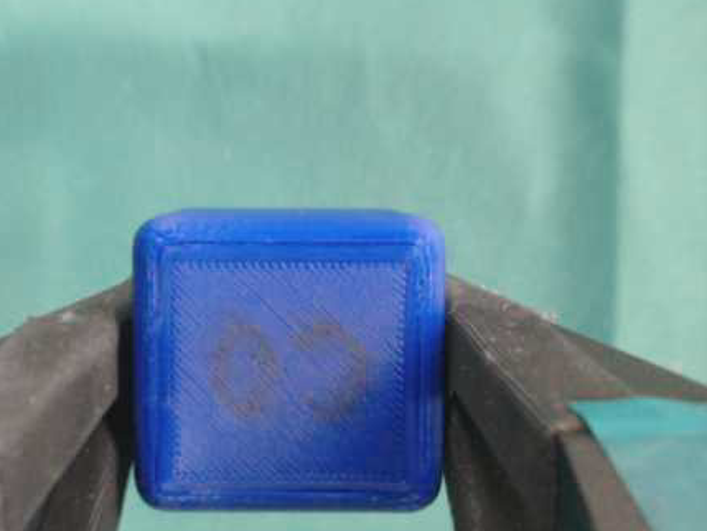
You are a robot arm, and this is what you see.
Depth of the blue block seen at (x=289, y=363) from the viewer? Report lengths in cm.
13.3 centimeters
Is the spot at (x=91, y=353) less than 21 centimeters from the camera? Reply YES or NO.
YES
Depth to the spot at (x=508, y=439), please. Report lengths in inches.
4.2 inches
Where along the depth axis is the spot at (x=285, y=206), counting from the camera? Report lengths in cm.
27.2 centimeters
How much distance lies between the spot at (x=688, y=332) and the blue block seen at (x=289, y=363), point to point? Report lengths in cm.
17.8 centimeters
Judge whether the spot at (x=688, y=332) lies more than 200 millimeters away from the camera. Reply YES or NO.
YES
